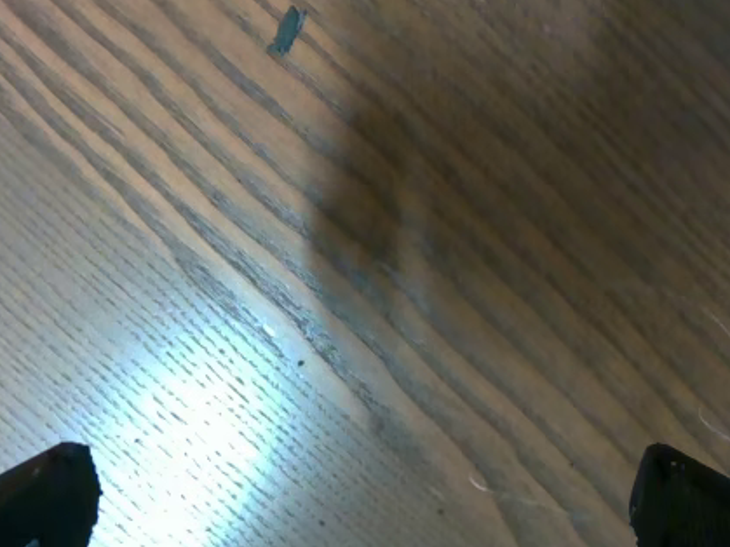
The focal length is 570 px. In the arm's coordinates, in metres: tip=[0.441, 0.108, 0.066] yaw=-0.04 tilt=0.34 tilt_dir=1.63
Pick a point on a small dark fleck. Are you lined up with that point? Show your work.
Small dark fleck: pixel (290, 25)
Going straight down, the gripper lands at: (360, 354)
Gap right in the image ≈ -0.021 m
Gap up in the image ≈ 0.098 m
Image right, in the arm's axes = (cos(yaw), sin(yaw)) = (cos(-0.04), sin(-0.04)) = (0.999, -0.040)
Image up, in the arm's axes = (-sin(yaw), cos(yaw)) = (0.040, 0.999)
Move = gap right * image right + gap up * image up = -0.021 * (0.999, -0.040) + 0.098 * (0.040, 0.999) = (-0.017, 0.099) m
Target = tip + move = (0.441, 0.108) + (-0.017, 0.099) = (0.424, 0.207) m
Length of the move = sqrt((-0.017)^2 + 0.099^2) = 0.100 m
Lined up (within 0.02 m)? 0.100 >= 0.02, so no
